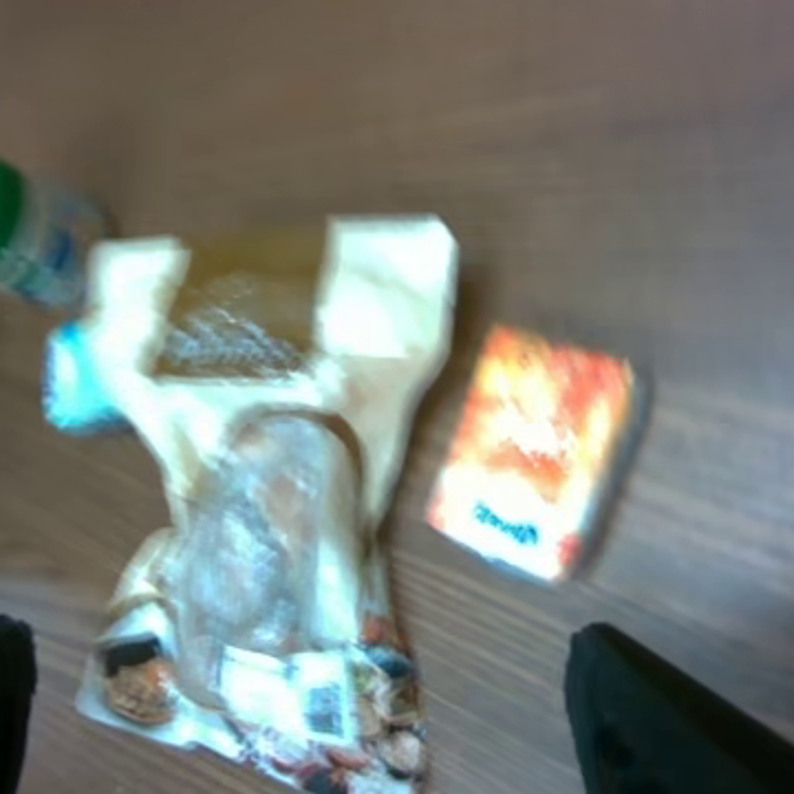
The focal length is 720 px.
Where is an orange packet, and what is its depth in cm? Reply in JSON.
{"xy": [554, 406], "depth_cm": 23.5}
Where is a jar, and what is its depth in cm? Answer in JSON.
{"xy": [9, 230], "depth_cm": 36.0}
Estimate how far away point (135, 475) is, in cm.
37.5
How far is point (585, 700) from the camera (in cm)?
8.9
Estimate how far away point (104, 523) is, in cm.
38.2
